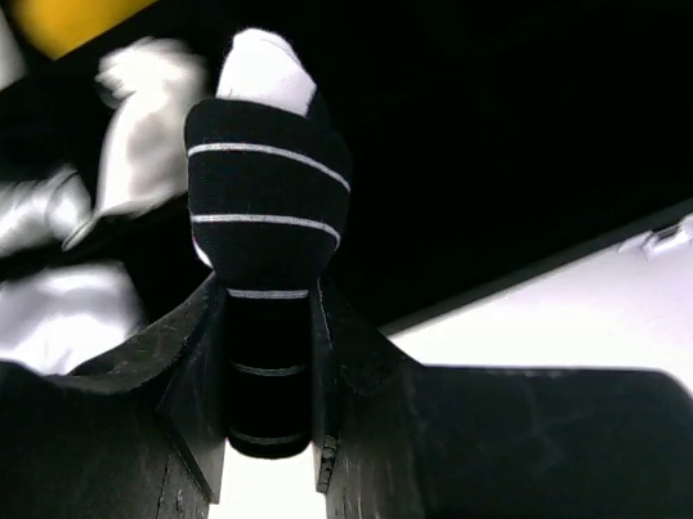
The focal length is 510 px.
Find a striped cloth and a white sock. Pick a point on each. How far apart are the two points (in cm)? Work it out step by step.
Striped cloth: pixel (268, 168), depth ≈ 12.3 cm
White sock: pixel (264, 74), depth ≈ 13.6 cm
Offset across the image ≈ 2.6 cm
Depth offset = 13.6 - 12.3 = 1.3 cm
Total distance = √(offset across the image² + depth offset²) = √(2.6² + 1.3²) = 2.9 cm
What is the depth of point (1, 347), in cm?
23.6
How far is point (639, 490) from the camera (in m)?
0.029
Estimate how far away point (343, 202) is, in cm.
13.5
